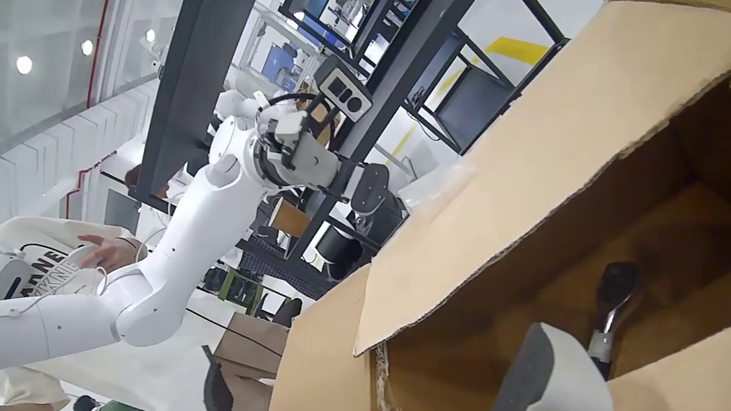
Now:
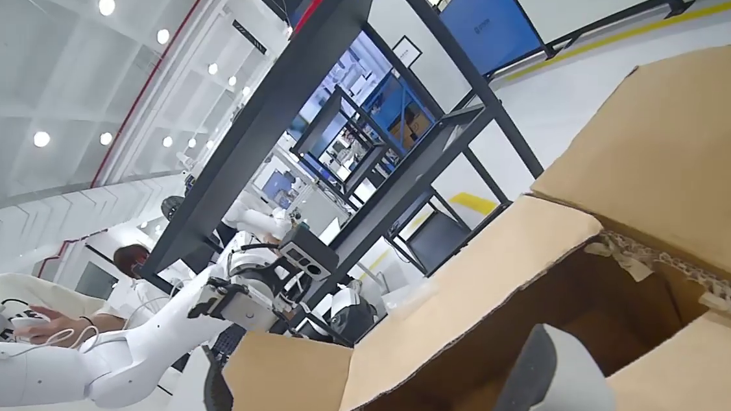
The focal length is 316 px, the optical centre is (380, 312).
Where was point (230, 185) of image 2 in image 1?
[208, 69]
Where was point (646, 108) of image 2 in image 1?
out of view
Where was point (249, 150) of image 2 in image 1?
[217, 14]
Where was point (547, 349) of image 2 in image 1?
on the gripper
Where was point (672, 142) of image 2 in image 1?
out of view
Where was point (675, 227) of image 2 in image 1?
out of view
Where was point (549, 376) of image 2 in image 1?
on the gripper
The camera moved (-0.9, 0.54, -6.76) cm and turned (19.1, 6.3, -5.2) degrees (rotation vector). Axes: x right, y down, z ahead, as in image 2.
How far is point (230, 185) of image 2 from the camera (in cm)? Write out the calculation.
In image 1: (208, 69)
Lens distortion: too large to triangulate
Depth by eye ≈ 72.3 cm
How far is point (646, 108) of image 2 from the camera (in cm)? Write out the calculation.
In image 1: out of view, so can't triangulate
Depth by eye ≈ 20.2 cm
